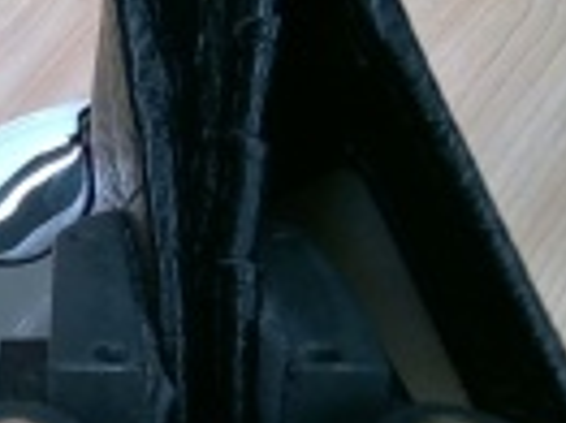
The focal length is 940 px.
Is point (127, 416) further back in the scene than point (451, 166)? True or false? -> False
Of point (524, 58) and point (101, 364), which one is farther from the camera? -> Looks like point (524, 58).
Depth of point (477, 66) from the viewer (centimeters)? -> 40.6 centimeters.
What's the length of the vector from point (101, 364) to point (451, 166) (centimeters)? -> About 4.1 centimeters, straight-line.
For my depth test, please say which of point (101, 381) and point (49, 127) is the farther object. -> Point (49, 127) is the farther one.
